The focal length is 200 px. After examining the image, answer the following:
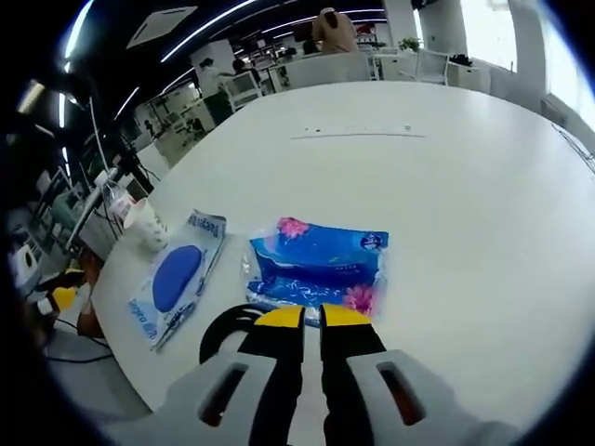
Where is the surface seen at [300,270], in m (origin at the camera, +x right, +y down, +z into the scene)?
(-0.006, 0.049, 0.176)

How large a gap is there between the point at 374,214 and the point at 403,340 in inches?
5.77

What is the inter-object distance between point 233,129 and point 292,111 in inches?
8.63

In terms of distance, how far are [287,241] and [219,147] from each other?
1.489 feet

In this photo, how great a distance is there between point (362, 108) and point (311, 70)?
64.8 centimetres

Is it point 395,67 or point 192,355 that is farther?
point 395,67

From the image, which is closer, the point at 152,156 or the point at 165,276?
the point at 165,276

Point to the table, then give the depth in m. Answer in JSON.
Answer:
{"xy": [446, 185], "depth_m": 0.226}

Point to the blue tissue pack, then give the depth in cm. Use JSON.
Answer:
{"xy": [318, 264], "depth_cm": 17.0}

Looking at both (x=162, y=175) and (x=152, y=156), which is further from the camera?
(x=162, y=175)

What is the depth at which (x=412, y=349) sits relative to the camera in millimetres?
120

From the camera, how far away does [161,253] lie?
25.5 cm

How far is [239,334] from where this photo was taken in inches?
6.52

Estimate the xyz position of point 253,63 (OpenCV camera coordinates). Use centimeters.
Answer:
(-95.5, -273.8, 261.5)

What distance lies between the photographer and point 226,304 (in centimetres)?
19.2

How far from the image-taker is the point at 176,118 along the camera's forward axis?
3443 millimetres

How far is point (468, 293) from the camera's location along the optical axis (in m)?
0.132

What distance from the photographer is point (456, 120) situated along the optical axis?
35.0cm

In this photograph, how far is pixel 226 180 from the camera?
1.215 ft
